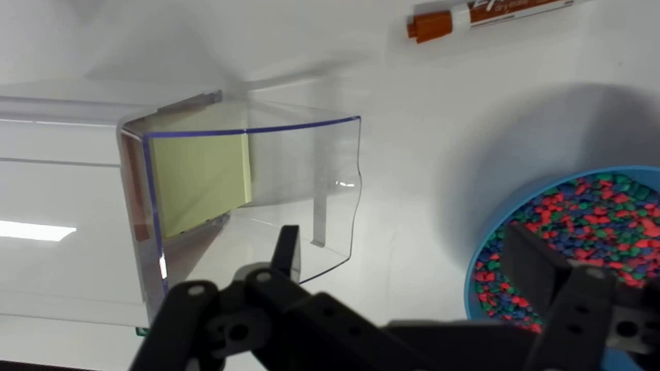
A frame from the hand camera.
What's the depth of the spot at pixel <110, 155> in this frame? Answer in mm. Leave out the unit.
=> 167
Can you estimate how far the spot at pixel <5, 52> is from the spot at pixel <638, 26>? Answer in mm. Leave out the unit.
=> 453
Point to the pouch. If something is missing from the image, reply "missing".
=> missing
